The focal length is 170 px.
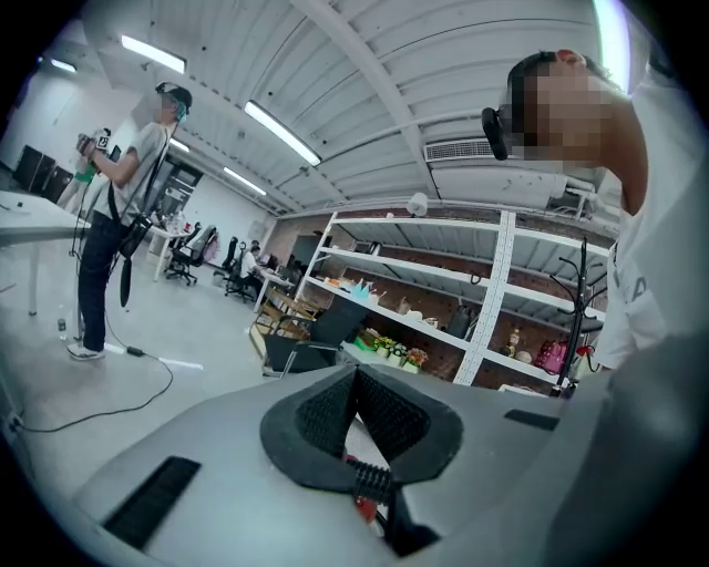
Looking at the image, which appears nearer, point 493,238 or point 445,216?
point 493,238

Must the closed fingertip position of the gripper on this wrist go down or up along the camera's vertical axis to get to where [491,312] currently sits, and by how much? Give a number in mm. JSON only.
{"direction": "down", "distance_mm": 142}

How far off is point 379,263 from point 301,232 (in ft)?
10.90

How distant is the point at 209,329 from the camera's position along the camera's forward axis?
62.11 inches

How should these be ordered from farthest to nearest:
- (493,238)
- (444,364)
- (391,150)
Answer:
(391,150) → (444,364) → (493,238)

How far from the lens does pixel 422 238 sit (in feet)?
5.58

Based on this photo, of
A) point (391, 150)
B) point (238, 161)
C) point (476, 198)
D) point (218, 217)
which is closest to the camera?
point (476, 198)

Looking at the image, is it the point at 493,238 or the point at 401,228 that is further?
the point at 401,228

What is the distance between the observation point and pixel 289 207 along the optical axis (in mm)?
4635

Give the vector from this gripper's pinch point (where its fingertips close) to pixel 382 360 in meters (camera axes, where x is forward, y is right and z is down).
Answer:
(1.259, 0.218, 0.638)

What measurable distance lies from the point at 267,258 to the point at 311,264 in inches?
105.83

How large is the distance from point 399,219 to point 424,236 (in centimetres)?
34.5

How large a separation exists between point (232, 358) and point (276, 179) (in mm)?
4169

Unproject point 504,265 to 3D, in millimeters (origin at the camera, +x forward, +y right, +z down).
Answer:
(891, 976, -108)

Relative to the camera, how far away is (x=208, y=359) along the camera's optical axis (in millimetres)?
1131

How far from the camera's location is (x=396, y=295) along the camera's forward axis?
2.04m

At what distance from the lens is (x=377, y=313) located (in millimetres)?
2057

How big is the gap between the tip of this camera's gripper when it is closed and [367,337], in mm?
1700

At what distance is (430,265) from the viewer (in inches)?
74.24

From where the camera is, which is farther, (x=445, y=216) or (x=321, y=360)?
(x=445, y=216)

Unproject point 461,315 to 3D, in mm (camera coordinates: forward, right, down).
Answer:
(1011, 706, 227)

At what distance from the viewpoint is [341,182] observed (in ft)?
9.81

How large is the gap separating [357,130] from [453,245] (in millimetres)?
1854

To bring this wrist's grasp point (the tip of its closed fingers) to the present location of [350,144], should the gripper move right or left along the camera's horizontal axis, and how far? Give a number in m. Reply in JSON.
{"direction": "left", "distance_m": 0.092}

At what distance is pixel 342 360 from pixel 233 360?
1185 millimetres

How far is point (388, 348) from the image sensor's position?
1.47 m

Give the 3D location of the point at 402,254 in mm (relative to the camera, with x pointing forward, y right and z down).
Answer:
(2159, 609, -365)
